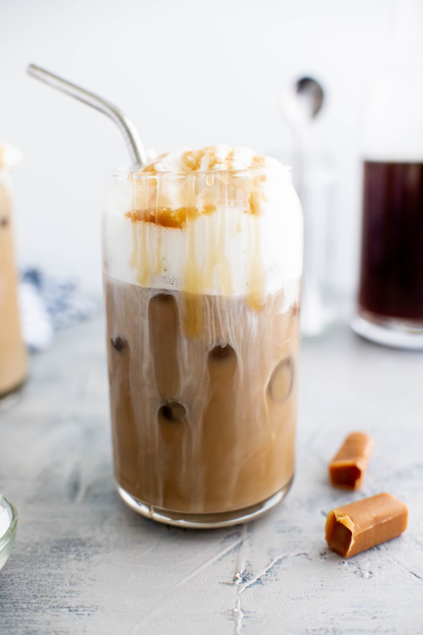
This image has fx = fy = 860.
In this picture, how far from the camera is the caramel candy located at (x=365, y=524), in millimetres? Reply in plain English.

Its depth is about 312 mm.

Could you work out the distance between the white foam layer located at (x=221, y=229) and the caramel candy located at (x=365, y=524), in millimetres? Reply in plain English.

~119 mm

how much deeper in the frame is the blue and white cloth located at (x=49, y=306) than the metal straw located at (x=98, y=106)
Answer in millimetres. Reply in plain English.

Around 249 mm deeper.

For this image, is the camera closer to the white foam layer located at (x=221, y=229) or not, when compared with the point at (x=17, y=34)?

yes

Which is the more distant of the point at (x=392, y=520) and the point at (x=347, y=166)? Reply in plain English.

The point at (x=347, y=166) is the farther one.

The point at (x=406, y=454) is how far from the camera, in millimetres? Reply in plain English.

Somewhere near 383 mm.

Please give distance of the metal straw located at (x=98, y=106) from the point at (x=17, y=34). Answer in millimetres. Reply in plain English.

Just about 309 mm.

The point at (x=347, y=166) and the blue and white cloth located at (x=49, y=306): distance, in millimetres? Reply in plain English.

It comes to 240 mm.

